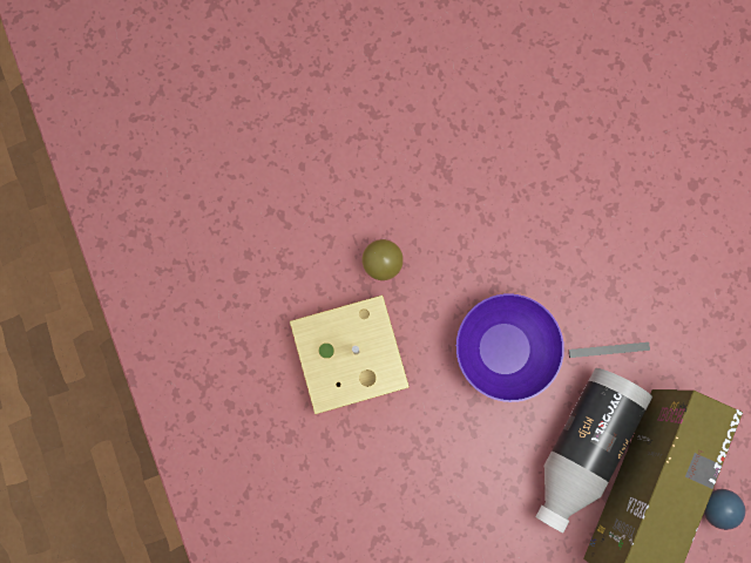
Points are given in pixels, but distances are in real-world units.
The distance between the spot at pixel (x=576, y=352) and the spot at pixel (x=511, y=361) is 70 millimetres.
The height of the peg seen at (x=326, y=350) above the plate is 7 millimetres.
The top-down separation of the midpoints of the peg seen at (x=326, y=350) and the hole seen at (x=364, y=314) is 53 millimetres.
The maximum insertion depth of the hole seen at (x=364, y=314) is 10 millimetres.
